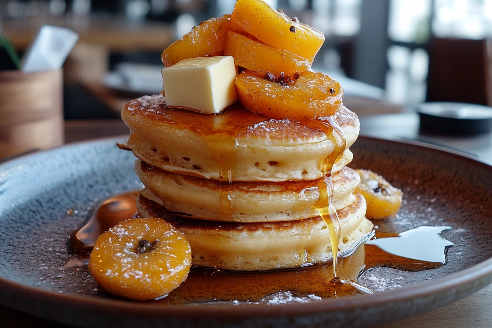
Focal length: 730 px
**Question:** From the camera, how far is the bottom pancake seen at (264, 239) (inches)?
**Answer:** 13.6 in

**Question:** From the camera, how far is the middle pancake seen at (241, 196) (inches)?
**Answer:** 13.3 in

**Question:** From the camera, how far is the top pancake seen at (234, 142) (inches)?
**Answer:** 12.9 in

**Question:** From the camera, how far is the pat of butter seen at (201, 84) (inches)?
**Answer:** 13.5 in

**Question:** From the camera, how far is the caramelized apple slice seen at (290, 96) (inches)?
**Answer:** 13.4 in

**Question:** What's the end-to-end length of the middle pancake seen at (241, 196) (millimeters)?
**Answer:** 100 mm

